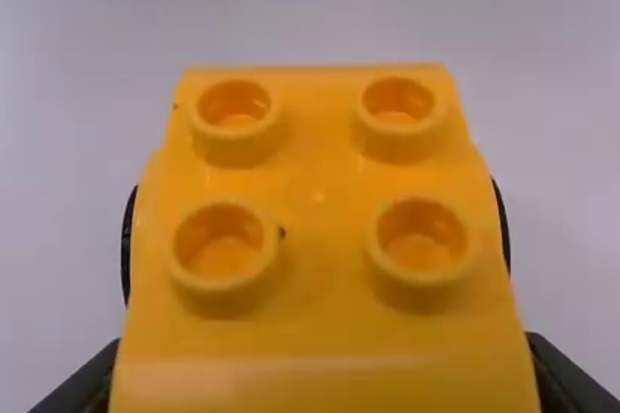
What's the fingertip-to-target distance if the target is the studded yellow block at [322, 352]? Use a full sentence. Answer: The straight-line distance between the gripper tips and the studded yellow block at [322, 352] is 1.5 inches.
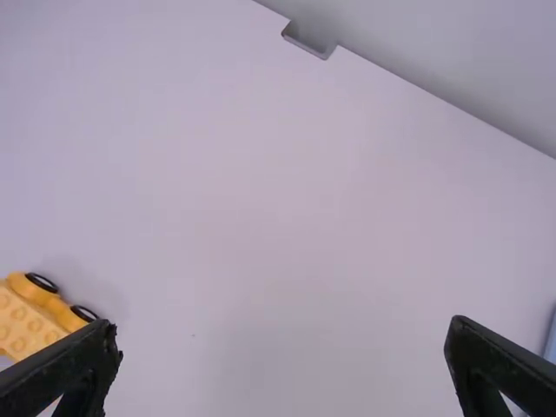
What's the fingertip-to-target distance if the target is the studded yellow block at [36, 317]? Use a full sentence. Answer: The straight-line distance between the gripper tips and the studded yellow block at [36, 317] is 9.7 inches.
